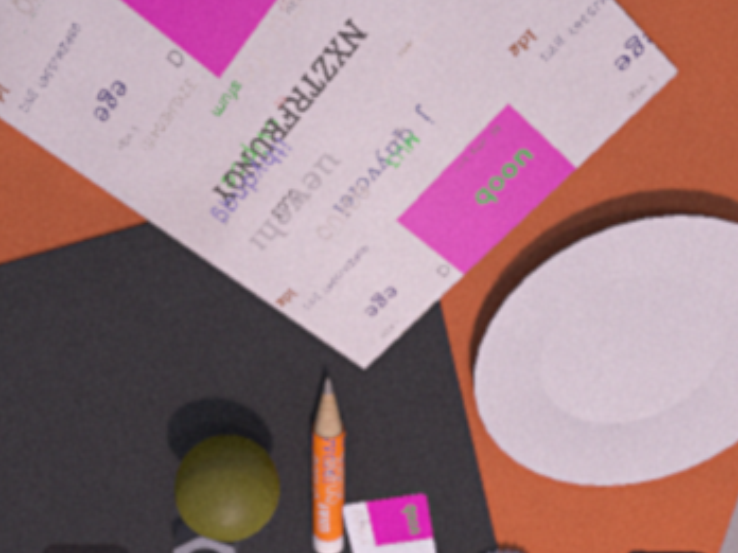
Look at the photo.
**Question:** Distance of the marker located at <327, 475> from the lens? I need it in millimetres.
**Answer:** approx. 451 mm

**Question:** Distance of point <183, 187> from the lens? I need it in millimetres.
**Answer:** approx. 379 mm

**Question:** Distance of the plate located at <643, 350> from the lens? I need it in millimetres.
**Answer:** approx. 442 mm

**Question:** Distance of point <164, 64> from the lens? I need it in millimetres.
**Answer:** approx. 351 mm

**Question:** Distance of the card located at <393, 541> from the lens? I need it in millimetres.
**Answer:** approx. 507 mm

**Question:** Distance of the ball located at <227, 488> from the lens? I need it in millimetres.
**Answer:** approx. 406 mm

